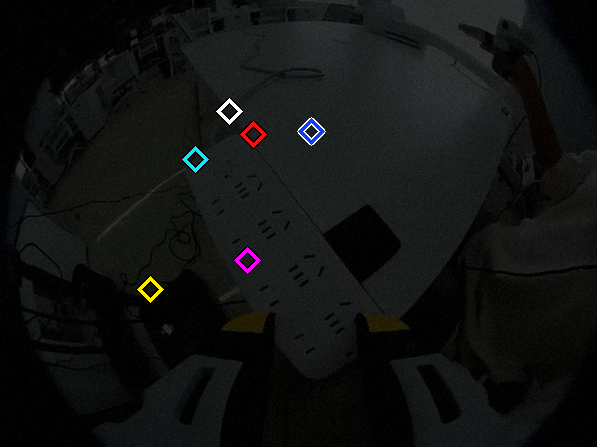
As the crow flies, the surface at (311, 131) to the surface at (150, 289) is 111.9 cm.
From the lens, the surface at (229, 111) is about 21.4 cm away.
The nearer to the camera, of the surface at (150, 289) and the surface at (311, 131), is the surface at (311, 131).
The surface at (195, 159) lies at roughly 16.9 cm from the camera.
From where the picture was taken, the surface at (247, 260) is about 13.6 cm away.
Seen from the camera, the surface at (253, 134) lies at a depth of 20.0 cm.
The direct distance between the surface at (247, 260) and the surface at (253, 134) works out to 14.5 cm.
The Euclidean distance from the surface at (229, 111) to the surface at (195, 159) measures 9.6 cm.
